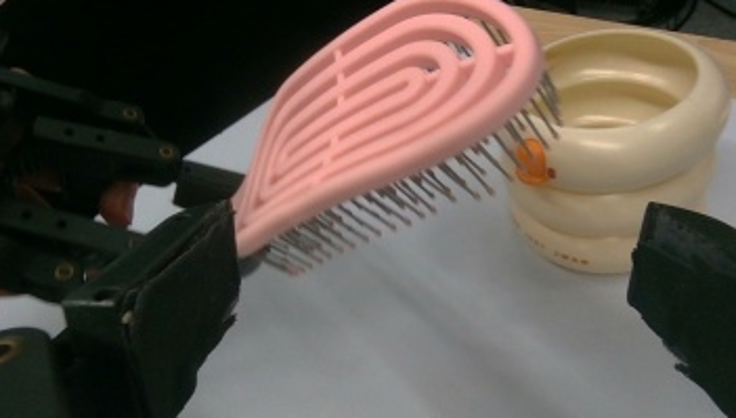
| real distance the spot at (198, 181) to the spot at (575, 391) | 7.6 inches. |
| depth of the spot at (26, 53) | 34.2 inches. |
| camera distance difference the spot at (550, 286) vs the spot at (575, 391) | 1.5 inches. |
